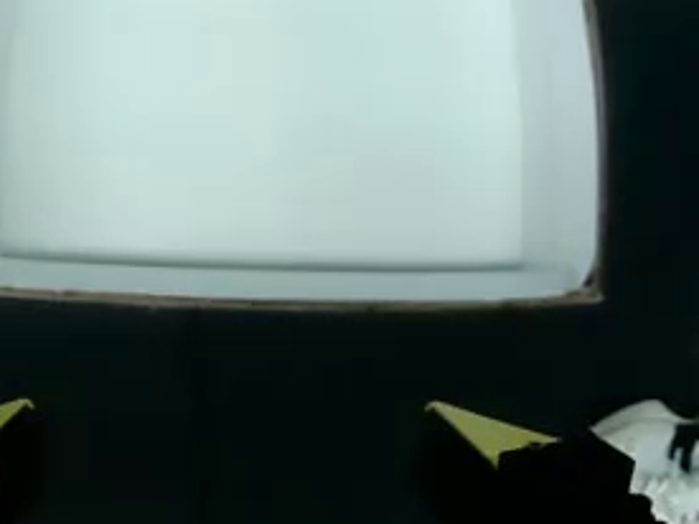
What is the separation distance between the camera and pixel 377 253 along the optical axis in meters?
0.360

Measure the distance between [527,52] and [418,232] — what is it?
156mm

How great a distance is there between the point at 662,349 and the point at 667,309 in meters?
0.036

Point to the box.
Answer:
[257,281]

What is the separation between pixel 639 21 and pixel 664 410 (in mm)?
334

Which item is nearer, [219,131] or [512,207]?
[219,131]

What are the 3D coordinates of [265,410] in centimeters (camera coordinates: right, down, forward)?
(-5.5, 10.3, 35.7)

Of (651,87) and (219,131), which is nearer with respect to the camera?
(219,131)

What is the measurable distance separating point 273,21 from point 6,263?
9.14 inches

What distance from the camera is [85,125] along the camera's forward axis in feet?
1.024

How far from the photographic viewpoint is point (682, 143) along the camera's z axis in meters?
0.416

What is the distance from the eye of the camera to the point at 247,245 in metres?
0.341

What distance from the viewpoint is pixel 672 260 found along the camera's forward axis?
42.1cm

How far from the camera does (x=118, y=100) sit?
0.315 metres

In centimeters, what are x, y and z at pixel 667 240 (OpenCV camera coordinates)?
(28.6, -1.1, 41.8)

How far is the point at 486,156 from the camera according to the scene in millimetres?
372

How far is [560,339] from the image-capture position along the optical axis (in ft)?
1.312

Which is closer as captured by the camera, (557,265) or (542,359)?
(557,265)
